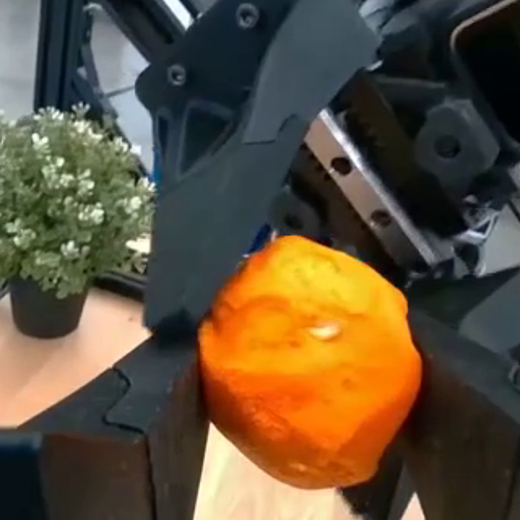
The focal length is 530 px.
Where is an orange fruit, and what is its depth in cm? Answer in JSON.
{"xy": [312, 368], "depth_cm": 7.9}
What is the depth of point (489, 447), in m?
0.064
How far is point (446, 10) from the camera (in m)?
0.139
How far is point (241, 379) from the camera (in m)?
0.080
